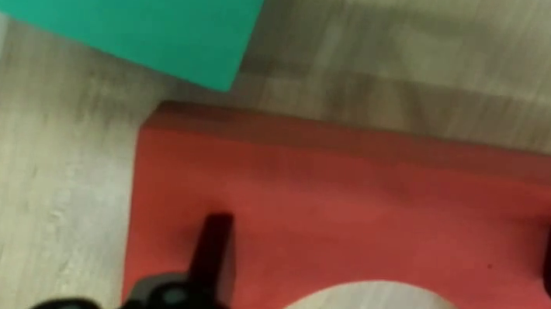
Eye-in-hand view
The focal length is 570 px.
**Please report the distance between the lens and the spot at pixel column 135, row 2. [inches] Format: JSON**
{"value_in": 5.3}

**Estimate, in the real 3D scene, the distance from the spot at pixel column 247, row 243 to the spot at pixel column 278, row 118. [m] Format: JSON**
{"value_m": 0.042}

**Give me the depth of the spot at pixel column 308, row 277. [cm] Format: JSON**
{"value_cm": 16.0}

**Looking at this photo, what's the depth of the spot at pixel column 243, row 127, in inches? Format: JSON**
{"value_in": 6.4}

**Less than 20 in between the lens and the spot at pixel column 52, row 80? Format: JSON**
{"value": true}

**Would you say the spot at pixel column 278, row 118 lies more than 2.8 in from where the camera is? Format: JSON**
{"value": true}

